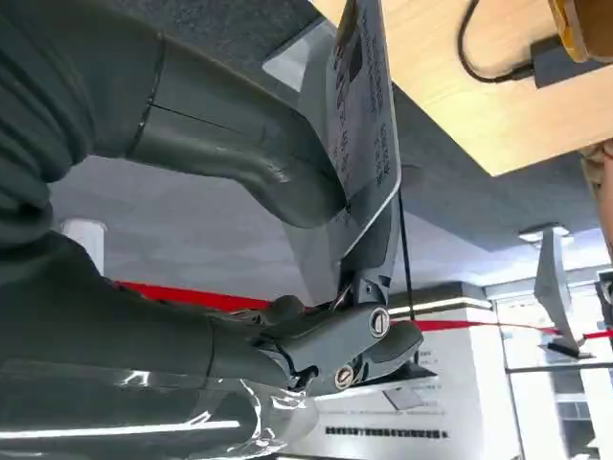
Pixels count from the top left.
In three-dimensional space, how far apart are pixel (541, 127) and pixel (517, 41)?
a. 0.16m b. 0.24m c. 0.36m

a

Taking pixel (541, 127) as the closer one, how much farther is pixel (554, 243)?
a. 5.78m b. 2.85m

b

How much farther away does pixel (205, 39) sit than pixel (517, 41)?
a. 1.95m b. 1.00m

b

I want to know how far pixel (312, 26) is from the camera.
a. 1.85m b. 1.27m

b

Is it more than 0.8m from the camera to pixel (292, 55)?
a. Yes b. No

a

